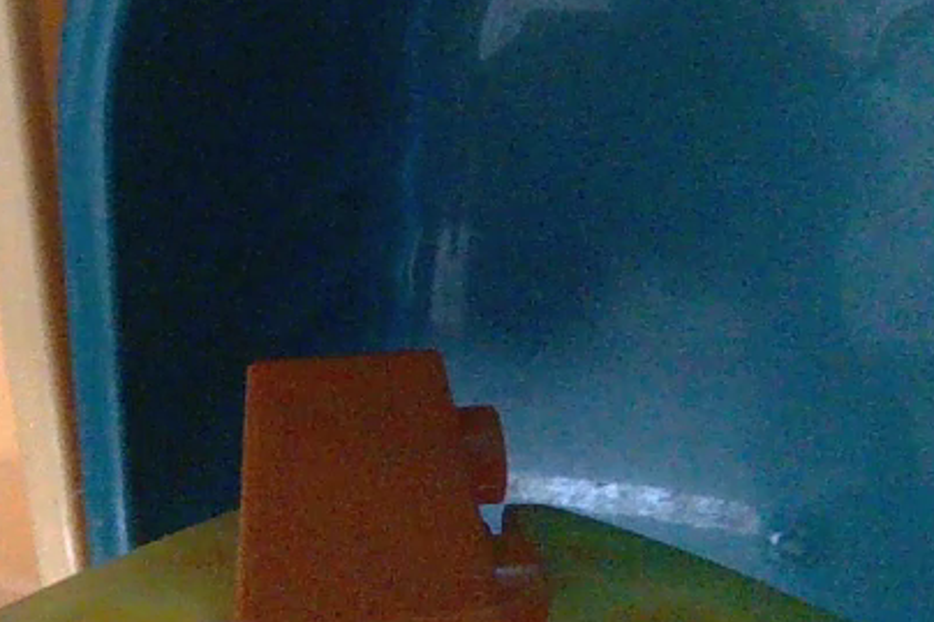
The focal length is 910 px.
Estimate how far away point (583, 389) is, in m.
0.14
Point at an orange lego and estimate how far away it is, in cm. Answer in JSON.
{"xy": [389, 618], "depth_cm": 6.8}
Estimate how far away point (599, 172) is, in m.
0.13
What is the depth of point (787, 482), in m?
0.14
